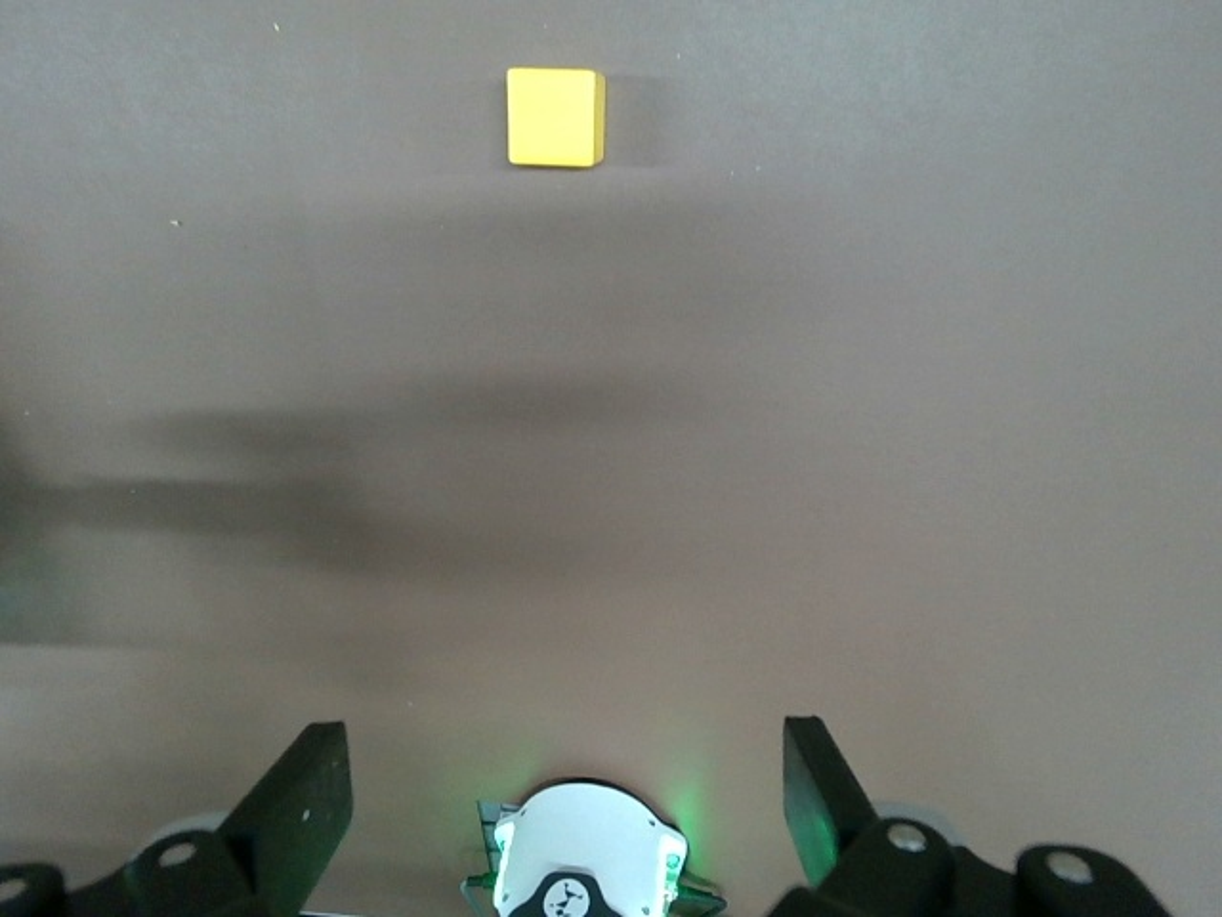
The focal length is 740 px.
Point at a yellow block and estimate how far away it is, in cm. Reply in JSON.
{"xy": [554, 117], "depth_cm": 41.9}
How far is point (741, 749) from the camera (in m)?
0.66
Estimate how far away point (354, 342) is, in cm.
53.9
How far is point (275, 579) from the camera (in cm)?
63.9
